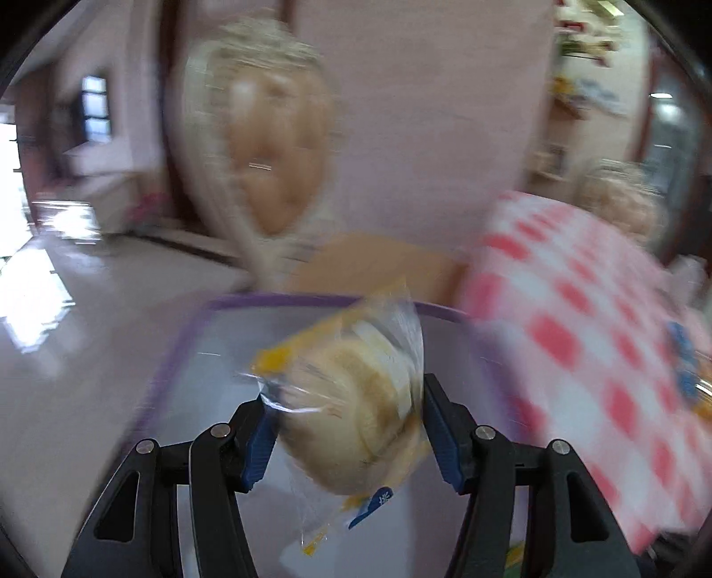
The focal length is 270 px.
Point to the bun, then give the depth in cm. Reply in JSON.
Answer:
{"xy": [352, 414], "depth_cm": 8.1}

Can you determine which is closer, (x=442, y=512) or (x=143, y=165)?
(x=442, y=512)

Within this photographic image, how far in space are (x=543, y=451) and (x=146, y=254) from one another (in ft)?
6.427

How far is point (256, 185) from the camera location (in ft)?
1.339

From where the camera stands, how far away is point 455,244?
43.53 inches

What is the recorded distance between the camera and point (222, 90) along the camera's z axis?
0.278 m

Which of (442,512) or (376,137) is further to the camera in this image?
(376,137)

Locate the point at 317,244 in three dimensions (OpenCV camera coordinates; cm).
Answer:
(-9.3, -16.8, 72.4)

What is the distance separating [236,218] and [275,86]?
262 mm

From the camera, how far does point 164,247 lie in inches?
56.72

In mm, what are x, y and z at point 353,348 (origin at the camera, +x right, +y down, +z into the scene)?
(1, 14, 92)

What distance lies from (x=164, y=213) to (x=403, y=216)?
1.622 metres

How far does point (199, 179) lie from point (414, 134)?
0.847m

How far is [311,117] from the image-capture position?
18.23 inches

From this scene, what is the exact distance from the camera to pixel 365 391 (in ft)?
0.279

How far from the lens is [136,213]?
1399mm

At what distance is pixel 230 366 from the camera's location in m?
0.252
